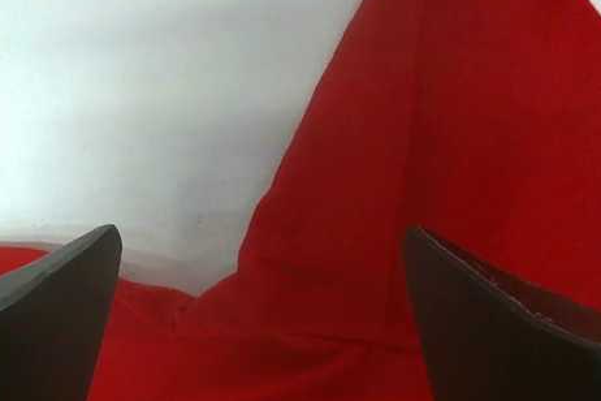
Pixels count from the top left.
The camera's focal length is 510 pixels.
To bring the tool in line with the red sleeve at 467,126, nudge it right.
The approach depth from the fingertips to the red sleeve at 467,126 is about 4.1 centimetres.
